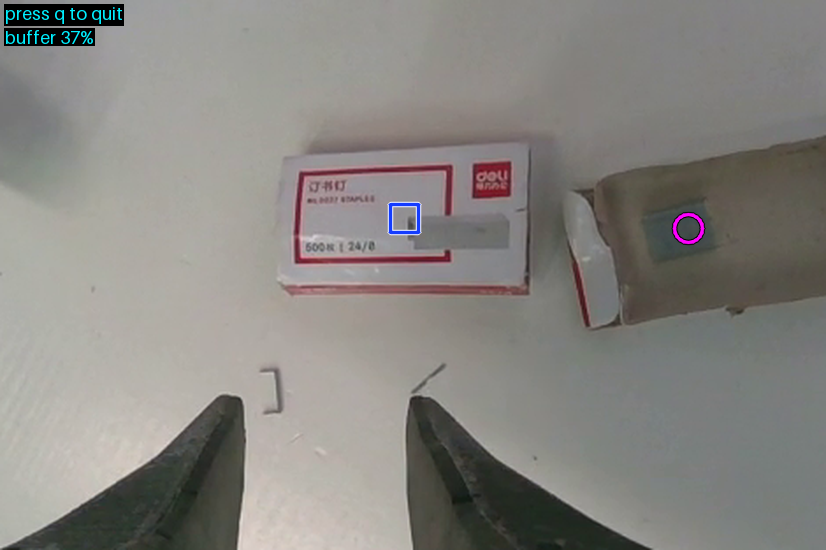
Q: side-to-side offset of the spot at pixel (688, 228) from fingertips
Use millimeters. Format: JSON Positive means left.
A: {"left_mm": -90}
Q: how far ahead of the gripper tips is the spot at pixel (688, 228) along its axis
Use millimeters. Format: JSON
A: {"estimate_mm": 55}
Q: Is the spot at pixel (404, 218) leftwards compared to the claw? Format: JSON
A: {"estimate": false}
